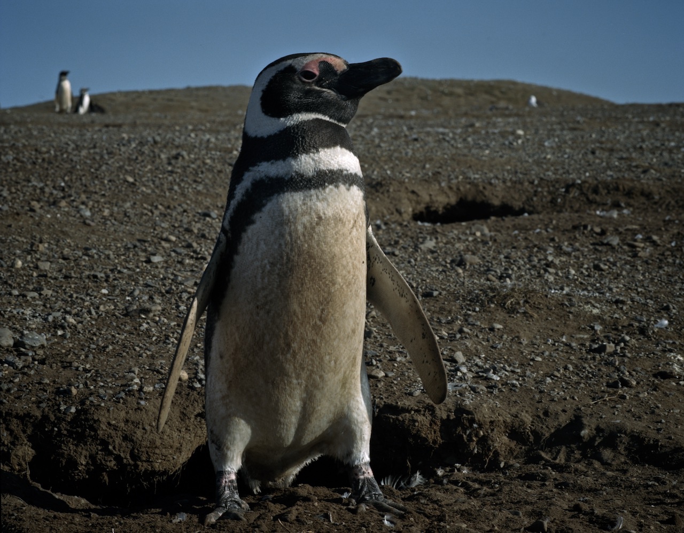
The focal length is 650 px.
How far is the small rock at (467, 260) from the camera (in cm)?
524.2
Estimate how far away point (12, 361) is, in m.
3.434
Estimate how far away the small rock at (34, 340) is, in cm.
362.9
